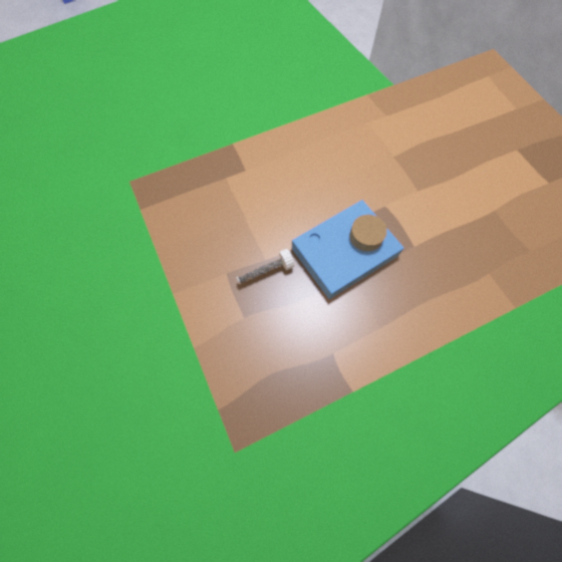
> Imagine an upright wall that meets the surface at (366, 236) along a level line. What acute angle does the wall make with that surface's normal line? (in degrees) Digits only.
0
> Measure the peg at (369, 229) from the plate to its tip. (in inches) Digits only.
0.5
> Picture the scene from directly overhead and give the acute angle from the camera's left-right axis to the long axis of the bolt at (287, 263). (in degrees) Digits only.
26
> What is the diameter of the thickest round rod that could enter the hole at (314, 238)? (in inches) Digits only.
0.4
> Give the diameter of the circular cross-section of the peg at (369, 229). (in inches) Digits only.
1.3
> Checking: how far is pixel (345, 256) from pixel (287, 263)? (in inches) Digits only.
2.2
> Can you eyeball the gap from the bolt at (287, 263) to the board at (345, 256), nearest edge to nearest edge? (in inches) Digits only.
0.3
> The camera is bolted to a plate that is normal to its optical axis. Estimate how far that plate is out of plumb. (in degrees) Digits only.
68
